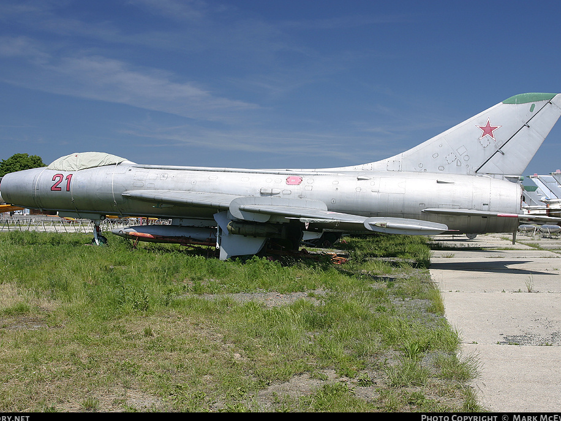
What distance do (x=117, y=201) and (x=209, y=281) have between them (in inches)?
239

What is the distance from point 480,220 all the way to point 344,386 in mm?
9988

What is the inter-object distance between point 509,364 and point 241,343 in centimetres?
316

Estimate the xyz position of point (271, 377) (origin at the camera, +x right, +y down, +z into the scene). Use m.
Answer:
(-0.09, 1.76, 4.55)

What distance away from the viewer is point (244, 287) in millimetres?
9160

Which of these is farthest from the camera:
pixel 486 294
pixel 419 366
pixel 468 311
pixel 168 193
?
pixel 168 193

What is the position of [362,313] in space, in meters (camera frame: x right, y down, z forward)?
(1.29, 1.61, 6.79)

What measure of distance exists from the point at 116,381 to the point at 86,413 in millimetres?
665

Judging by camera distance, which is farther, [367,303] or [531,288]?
[531,288]

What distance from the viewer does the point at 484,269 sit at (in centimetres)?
1310

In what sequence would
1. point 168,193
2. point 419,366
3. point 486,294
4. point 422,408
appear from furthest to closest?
point 168,193 > point 486,294 > point 419,366 > point 422,408

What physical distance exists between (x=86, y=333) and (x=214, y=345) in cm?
177

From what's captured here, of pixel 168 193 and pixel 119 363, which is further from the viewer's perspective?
pixel 168 193

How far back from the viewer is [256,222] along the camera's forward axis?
468 inches

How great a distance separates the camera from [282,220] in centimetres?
1167

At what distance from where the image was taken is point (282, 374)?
4.60 metres

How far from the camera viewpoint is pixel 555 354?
17.6 ft

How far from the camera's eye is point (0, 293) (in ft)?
25.5

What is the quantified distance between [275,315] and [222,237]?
19.9ft

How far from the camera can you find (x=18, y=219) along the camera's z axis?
3535 cm

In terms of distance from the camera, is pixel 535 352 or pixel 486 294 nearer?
pixel 535 352

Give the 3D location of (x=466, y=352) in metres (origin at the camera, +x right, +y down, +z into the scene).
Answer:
(2.30, 1.75, 5.37)

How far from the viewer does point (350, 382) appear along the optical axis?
14.9 feet
